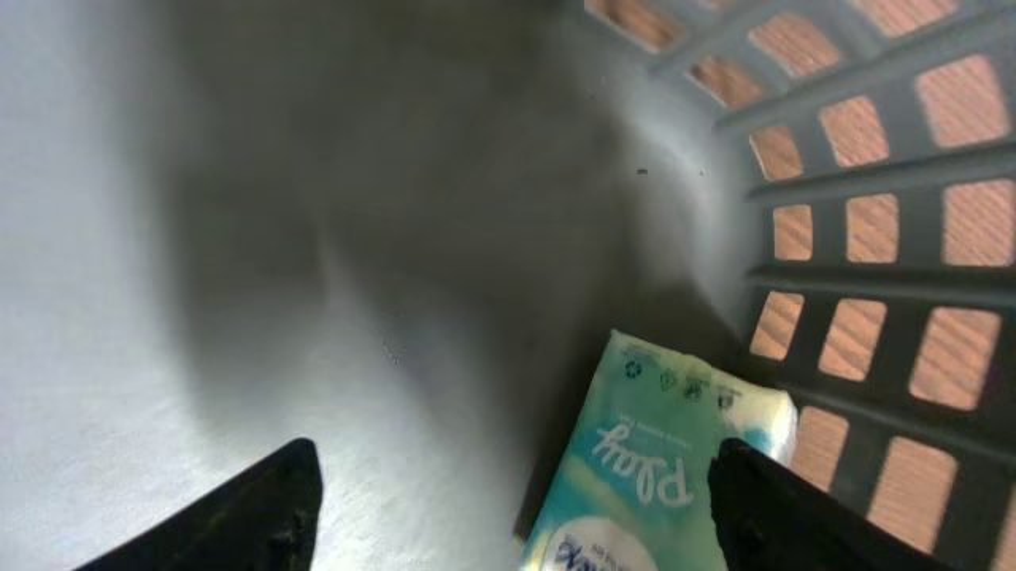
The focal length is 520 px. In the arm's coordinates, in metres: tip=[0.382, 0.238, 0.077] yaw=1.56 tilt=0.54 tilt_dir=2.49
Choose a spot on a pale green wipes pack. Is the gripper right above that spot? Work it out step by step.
Pale green wipes pack: at (626, 516)
Going straight down, the gripper lands at: (441, 398)
Gap right in the image ≈ 0.042 m
Gap up in the image ≈ -0.027 m
Image right, in the arm's axes = (cos(yaw), sin(yaw)) = (cos(1.56), sin(1.56)) = (0.011, 1.000)
Image up, in the arm's axes = (-sin(yaw), cos(yaw)) = (-1.000, 0.011)
Move = gap right × image right + gap up × image up = 0.042 × (0.011, 1.000) + (-0.027) × (-1.000, 0.011) = (0.027, 0.042) m
Target = tip + move = (0.382, 0.238) + (0.027, 0.042) = (0.409, 0.280) m
Distance to move = √(0.027² + 0.042²) = 0.050 m
Lined up (within 0.02 m)? 0.050 ≥ 0.02, so no
